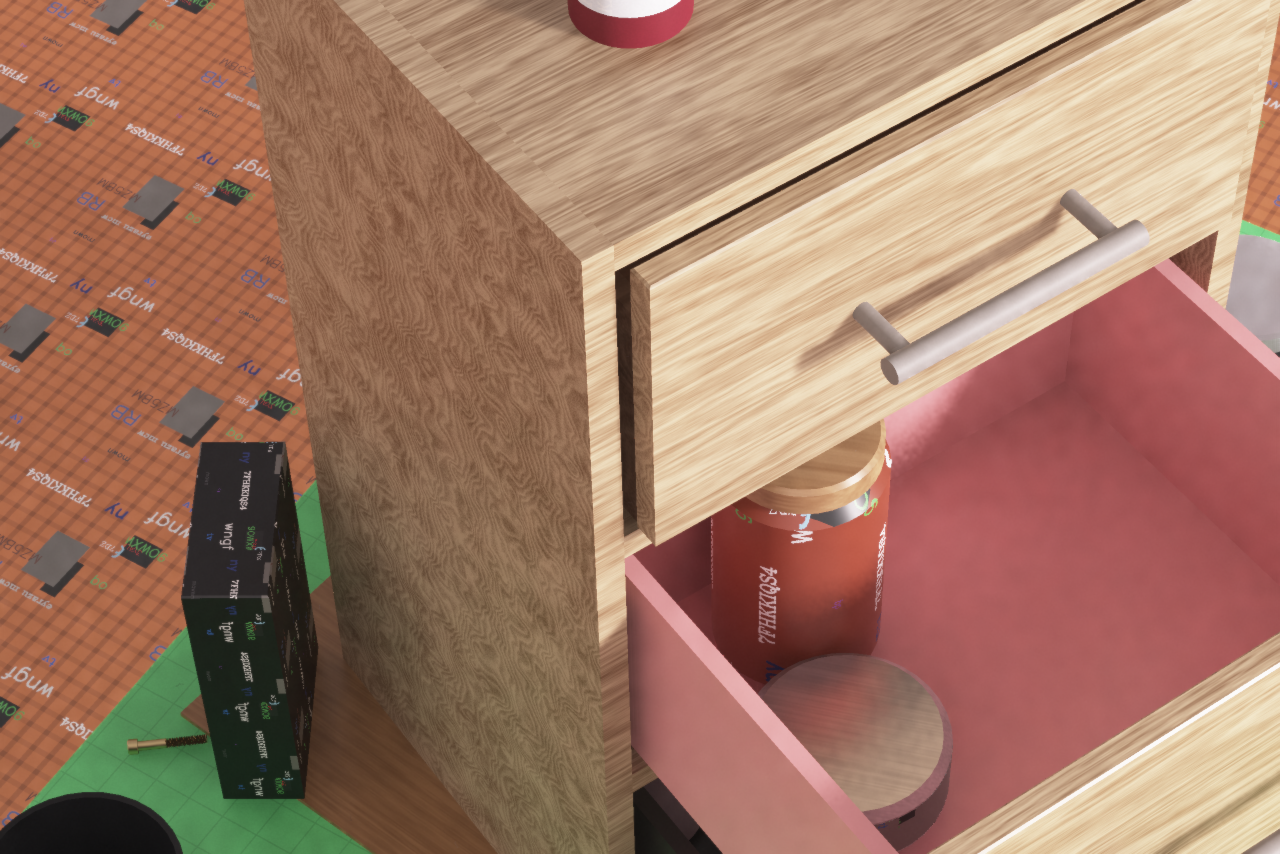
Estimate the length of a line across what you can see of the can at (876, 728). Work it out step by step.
Physical size: about 8.1 cm
Opposite edges: (813, 657), (943, 803)
Size in pixels = sqrt((943 - 813)^2 + (803 - 657)^2) = 195 px
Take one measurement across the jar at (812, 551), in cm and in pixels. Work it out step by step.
Physical size: about 7.1 cm
Opposite edges: (711, 551), (884, 551)
Size in pixels = 884 - 711 = 173 px
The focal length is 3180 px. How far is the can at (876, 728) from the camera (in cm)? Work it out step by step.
Distance = focal length * physical size / size in pixels = 3180 * 8.1 / 195 = 132.1 cm
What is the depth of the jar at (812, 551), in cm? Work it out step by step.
Distance = focal length * physical size / size in pixels = 3180 * 7.1 / 173 = 130.5 cm
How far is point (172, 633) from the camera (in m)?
2.501
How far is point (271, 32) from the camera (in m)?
1.232
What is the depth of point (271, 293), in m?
2.733
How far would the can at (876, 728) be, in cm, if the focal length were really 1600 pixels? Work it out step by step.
Distance = focal length * physical size / size in pixels = 1600 * 8.1 / 195 = 66.5 cm
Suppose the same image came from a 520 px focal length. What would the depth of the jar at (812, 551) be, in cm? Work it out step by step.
Distance = focal length * physical size / size in pixels = 520 * 7.1 / 173 = 21.3 cm
